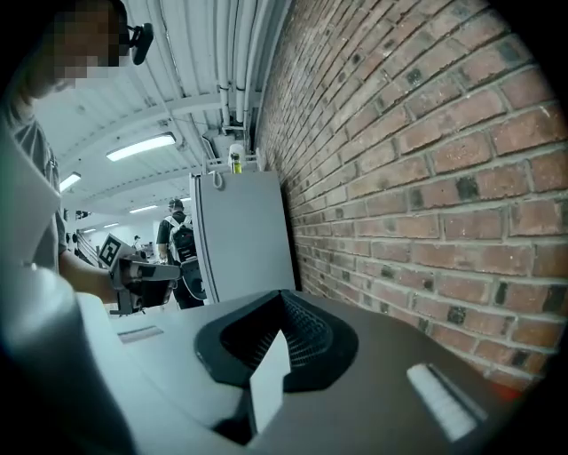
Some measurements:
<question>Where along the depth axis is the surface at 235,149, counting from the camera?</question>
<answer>Estimated at 1.012 metres.</answer>
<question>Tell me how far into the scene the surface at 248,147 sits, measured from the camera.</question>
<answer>2.063 metres.</answer>
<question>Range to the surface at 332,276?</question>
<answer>Close to 0.556 metres.</answer>
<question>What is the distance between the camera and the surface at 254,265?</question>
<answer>It's about 0.783 metres away.</answer>
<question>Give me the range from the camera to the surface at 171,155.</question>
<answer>Its depth is about 2.118 metres.</answer>
